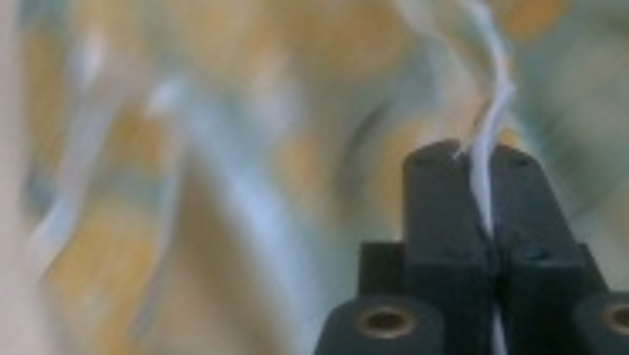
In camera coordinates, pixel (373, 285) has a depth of 8 centimeters.
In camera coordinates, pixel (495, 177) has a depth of 10 centimeters.
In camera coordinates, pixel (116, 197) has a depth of 20 centimeters.
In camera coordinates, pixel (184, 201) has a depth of 20 centimeters.
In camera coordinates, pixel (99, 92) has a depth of 21 centimeters.
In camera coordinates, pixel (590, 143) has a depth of 20 centimeters.
